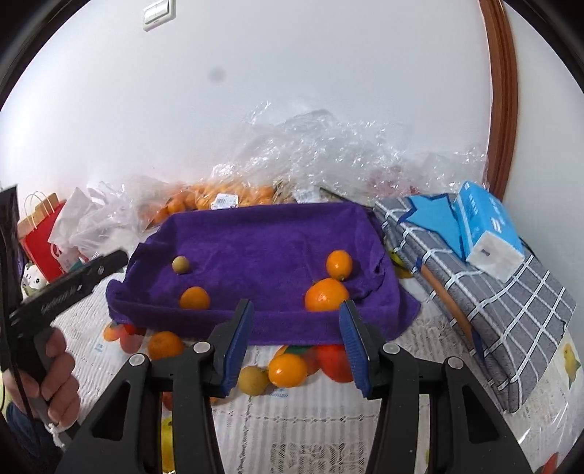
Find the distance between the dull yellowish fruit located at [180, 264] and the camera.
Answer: ~27.9 cm.
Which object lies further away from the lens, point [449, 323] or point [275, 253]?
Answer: Point [275, 253].
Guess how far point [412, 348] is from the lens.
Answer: ~18.6 cm.
